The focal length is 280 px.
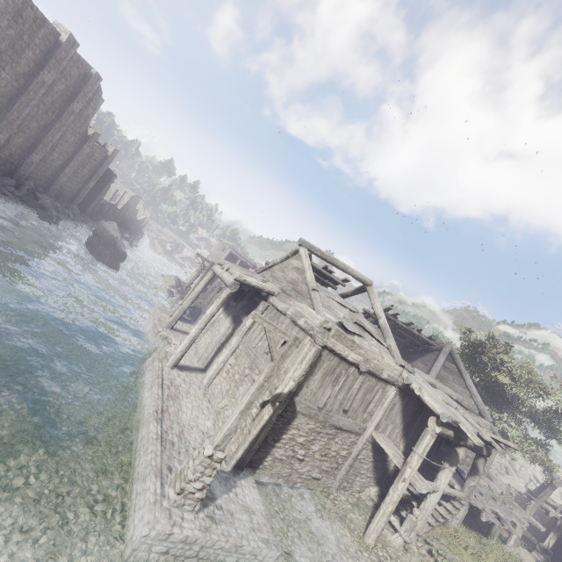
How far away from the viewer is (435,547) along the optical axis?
35.8ft

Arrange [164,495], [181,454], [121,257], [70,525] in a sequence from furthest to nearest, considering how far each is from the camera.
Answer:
1. [121,257]
2. [181,454]
3. [164,495]
4. [70,525]

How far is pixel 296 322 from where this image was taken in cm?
1133

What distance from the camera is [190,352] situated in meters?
16.2

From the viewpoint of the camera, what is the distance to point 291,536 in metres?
8.84

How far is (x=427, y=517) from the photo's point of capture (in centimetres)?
1104

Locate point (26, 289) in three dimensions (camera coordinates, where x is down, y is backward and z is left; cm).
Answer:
(41, -1376, 1245)

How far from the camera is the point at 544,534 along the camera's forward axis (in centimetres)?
2520

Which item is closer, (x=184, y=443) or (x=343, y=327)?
(x=184, y=443)

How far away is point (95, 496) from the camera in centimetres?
679

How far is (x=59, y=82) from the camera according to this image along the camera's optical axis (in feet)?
76.9

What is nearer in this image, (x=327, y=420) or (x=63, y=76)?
(x=327, y=420)

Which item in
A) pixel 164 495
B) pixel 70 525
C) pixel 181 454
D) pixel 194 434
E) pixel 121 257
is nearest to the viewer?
pixel 70 525

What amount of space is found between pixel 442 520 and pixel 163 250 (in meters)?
75.5

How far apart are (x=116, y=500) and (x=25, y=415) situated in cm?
344

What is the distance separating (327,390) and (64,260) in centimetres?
2167

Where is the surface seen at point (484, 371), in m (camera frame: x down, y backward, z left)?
(7.64, -23.86, -17.26)

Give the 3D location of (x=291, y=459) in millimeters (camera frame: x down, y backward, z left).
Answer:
(6811, -10711, -418)

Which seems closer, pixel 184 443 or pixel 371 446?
pixel 184 443

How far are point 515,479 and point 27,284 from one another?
56.3m

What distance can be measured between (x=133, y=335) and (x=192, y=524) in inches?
492

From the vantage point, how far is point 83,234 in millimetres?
32594

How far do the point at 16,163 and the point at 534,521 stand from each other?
147 feet
